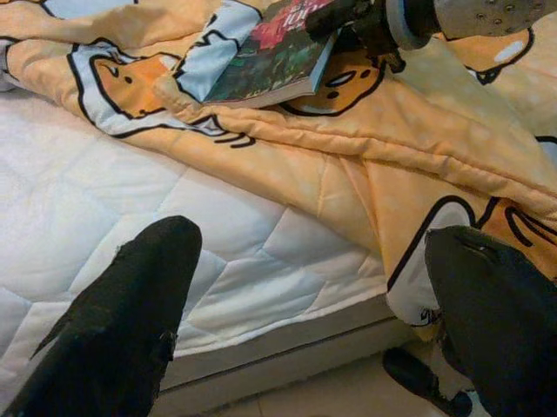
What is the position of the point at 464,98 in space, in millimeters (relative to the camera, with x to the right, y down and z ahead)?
(158, -95, 306)

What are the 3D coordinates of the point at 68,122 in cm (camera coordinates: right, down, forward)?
(-24.3, -9.9, 40.2)

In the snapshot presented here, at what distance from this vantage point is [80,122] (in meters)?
0.398

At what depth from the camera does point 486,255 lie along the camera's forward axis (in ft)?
0.254

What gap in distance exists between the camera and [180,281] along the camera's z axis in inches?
3.46

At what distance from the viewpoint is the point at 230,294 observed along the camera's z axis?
0.339 metres

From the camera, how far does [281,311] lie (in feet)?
1.173

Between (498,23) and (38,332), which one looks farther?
(38,332)

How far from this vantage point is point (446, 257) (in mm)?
91

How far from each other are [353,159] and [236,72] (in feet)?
0.538

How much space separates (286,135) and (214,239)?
0.383 ft

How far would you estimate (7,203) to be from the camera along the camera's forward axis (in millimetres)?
348

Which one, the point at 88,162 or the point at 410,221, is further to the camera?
the point at 88,162

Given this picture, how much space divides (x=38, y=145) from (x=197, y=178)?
19.7 centimetres

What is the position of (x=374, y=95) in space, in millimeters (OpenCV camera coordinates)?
(84, -103, 320)

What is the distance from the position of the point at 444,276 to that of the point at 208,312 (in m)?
0.286

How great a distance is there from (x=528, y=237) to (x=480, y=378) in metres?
0.291

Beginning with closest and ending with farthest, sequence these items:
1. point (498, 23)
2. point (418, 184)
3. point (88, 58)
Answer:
point (498, 23) < point (418, 184) < point (88, 58)

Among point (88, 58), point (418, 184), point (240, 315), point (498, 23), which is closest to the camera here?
point (498, 23)

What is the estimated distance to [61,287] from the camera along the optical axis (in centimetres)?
31.7

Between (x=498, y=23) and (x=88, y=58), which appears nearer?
(x=498, y=23)

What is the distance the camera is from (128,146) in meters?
0.368
